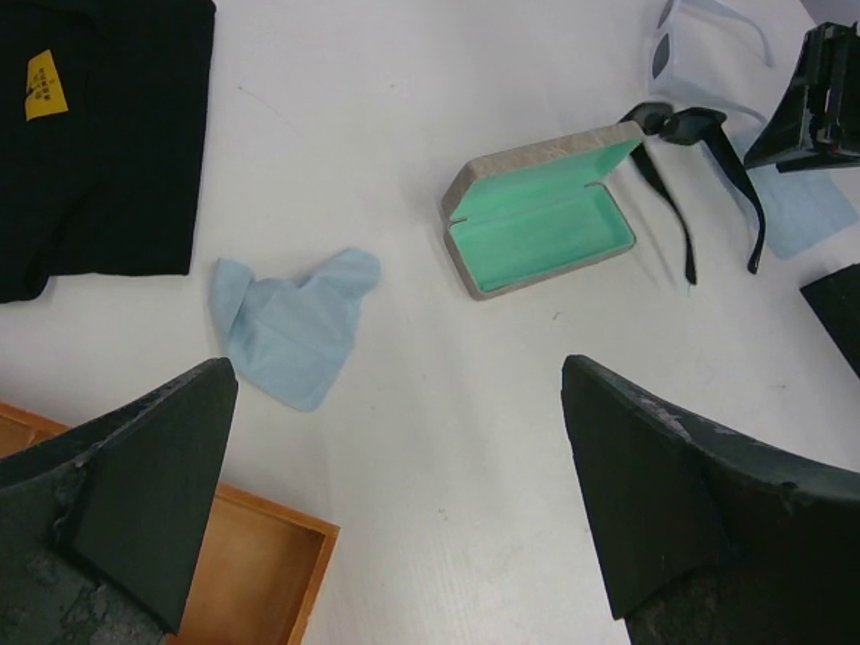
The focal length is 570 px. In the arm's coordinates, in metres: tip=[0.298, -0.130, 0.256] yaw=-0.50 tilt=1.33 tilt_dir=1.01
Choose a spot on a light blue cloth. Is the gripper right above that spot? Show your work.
Light blue cloth: pixel (286, 333)
Spot straight below the gripper: (315, 483)
Error right in the picture ≈ -0.026 m
Error up in the picture ≈ 0.096 m
Picture right, in the arm's axes = (cos(yaw), sin(yaw)) = (cos(-0.50), sin(-0.50)) = (0.878, -0.479)
Picture up, in the arm's axes = (-sin(yaw), cos(yaw)) = (0.479, 0.878)
Move = error right × picture right + error up × picture up = -0.026 × (0.878, -0.479) + 0.096 × (0.479, 0.878) = (0.023, 0.097) m
New position = tip + move = (0.298, -0.130) + (0.023, 0.097) = (0.321, -0.033) m
Distance to move = √(0.023² + 0.097²) = 0.100 m
Lined up (within 0.02 m)? 0.100 ≥ 0.02, so no
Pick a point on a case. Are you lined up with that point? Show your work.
Case: pixel (532, 215)
Spot straight below the gripper: (315, 483)
Error right in the picture ≈ 0.168 m
Error up in the picture ≈ 0.218 m
Picture right, in the arm's axes = (cos(yaw), sin(yaw)) = (cos(-0.50), sin(-0.50)) = (0.878, -0.479)
Picture up, in the arm's axes = (-sin(yaw), cos(yaw)) = (0.479, 0.878)
Move = error right × picture right + error up × picture up = 0.168 × (0.878, -0.479) + 0.218 × (0.479, 0.878) = (0.252, 0.111) m
New position = tip + move = (0.298, -0.130) + (0.252, 0.111) = (0.550, -0.019) m
Distance to move = √(0.252² + 0.111²) = 0.275 m
Lined up (within 0.02 m)? 0.275 ≥ 0.02, so no
